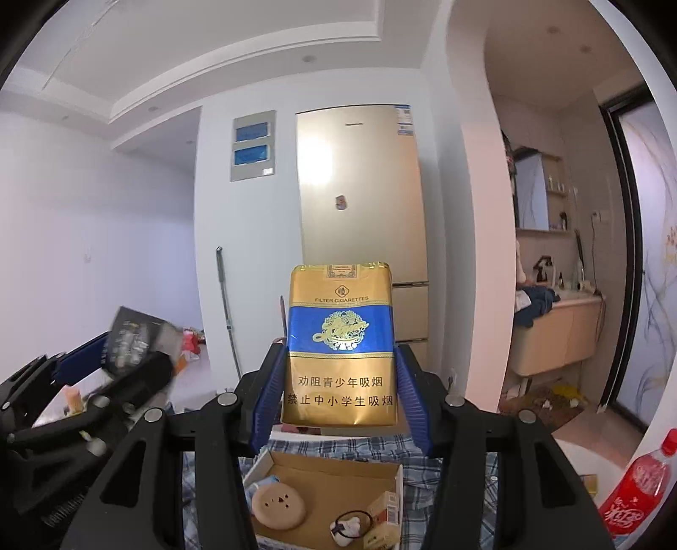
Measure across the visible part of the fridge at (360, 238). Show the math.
Actual size: about 51.5 cm
Edge pixels: (302, 242), (425, 234)
Size in pixels = sqrt((425 - 302)^2 + (242 - 234)^2) = 123 px
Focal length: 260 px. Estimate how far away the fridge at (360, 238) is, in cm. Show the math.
Depth = focal length * actual size / size in pixels = 260 * 51.5 / 123 = 108.9 cm
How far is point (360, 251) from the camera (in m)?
1.063
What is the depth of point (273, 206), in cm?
159.1
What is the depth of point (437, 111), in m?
1.280
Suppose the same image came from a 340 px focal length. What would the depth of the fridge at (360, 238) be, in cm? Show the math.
Depth = focal length * actual size / size in pixels = 340 * 51.5 / 123 = 142.4 cm
